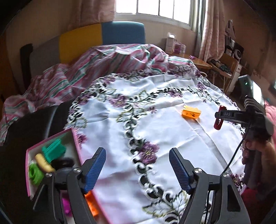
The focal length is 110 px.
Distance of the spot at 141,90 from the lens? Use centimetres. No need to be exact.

40 cm

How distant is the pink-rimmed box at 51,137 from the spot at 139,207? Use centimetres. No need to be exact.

27 cm

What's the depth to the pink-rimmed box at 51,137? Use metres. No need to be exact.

0.21 m

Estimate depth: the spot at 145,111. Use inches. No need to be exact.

13 in

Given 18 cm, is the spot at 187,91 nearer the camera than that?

no

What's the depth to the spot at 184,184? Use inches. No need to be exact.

3 in

